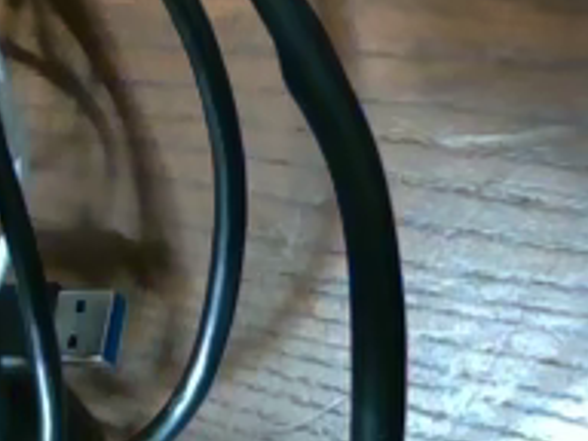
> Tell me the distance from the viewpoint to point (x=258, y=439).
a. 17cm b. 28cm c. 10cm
a. 17cm
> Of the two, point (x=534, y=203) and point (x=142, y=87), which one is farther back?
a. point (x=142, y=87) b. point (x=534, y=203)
a. point (x=142, y=87)
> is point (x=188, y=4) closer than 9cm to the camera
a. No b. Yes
a. No
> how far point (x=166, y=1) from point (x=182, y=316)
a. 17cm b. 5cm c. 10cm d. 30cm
b. 5cm
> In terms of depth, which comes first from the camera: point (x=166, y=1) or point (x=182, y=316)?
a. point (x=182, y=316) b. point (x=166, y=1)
b. point (x=166, y=1)
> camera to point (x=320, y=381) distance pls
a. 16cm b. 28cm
a. 16cm
